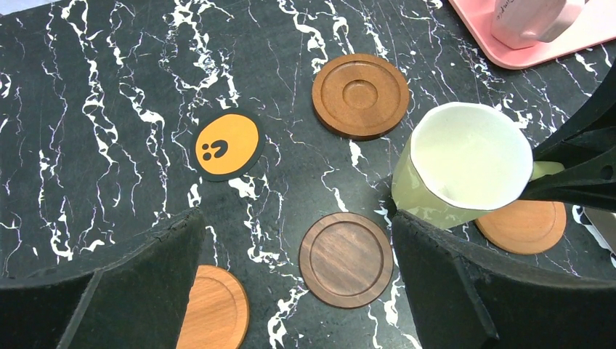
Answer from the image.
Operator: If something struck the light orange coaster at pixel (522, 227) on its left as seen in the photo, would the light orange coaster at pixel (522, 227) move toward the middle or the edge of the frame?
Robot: The edge.
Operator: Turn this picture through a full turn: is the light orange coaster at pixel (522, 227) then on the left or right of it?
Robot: Right.
